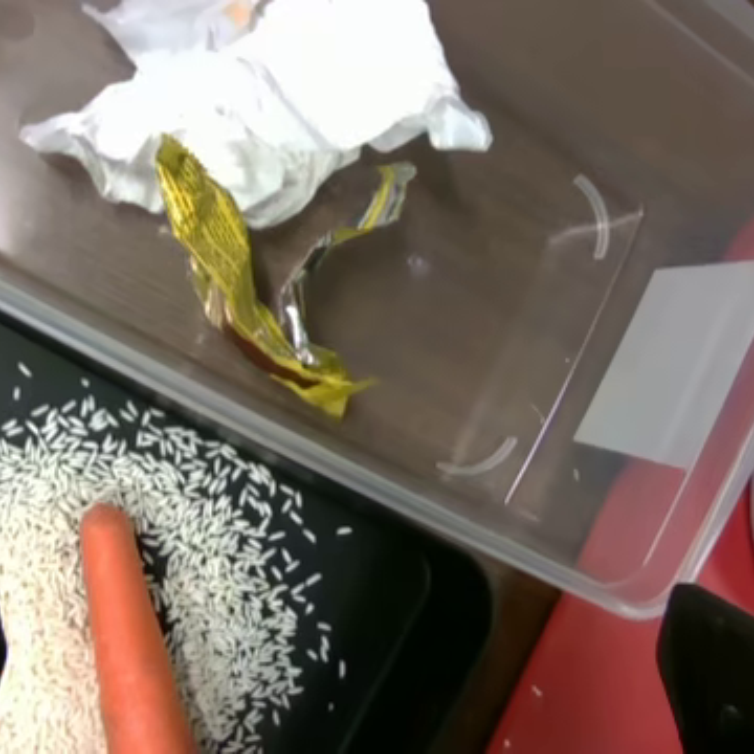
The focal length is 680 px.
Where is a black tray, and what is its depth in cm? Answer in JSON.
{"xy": [415, 623], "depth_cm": 28.6}
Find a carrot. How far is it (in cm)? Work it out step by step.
Location: (135, 650)
Edge pixels: (92, 644), (158, 625)
Apparent size = sqrt((158 - 92)^2 + (644 - 625)^2) = 69 px
Physical size ≈ 2.4 cm
Depth = focal length * physical size / apparent size = 680 * 2.4 / 69 = 23.7 cm
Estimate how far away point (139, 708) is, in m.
0.23
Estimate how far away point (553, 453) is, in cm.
30.2
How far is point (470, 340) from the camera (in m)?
0.29
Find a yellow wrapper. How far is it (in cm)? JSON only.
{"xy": [241, 273], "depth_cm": 22.6}
